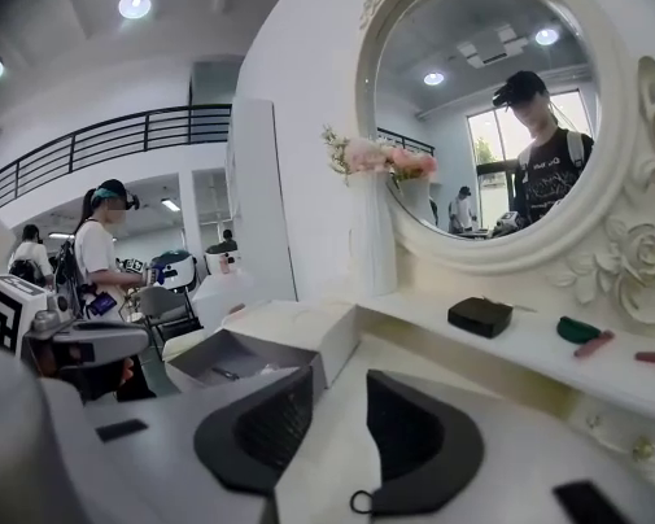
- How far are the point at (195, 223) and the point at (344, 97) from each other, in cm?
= 303.8
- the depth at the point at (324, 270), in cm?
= 78.4
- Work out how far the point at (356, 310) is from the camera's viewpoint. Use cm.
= 35.2
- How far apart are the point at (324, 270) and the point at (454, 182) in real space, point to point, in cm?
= 380.7
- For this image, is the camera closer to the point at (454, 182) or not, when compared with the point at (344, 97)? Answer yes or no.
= no
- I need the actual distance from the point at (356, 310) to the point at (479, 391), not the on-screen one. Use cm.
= 23.8
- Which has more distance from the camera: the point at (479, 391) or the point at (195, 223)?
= point at (195, 223)
